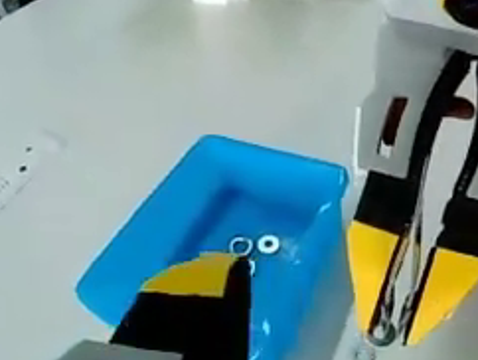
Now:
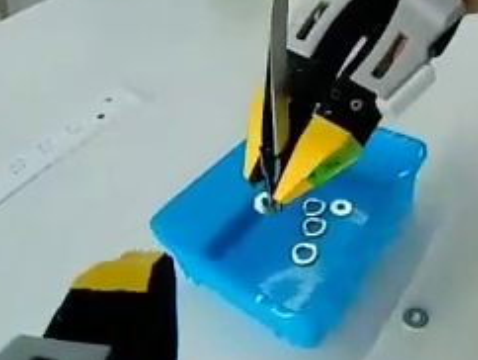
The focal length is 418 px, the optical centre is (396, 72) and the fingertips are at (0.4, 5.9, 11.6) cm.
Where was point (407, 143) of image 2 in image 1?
[327, 169]
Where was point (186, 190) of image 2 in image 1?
[111, 245]
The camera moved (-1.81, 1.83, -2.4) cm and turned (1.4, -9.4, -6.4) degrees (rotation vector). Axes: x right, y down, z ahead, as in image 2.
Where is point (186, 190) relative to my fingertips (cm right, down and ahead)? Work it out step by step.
In image 1: (111, 245)
Lens distortion: too large to triangulate
Depth by eye ≈ 23.8 cm
Right of the camera ≈ -13.6 cm
Down from the camera ≈ 7.6 cm
From the fingertips = (right, down, depth) - fingertips = (-13.6, 7.6, 23.8) - (0.4, 5.9, 11.6) = (-14.0, 1.7, 12.2) cm
Between the fingers? no
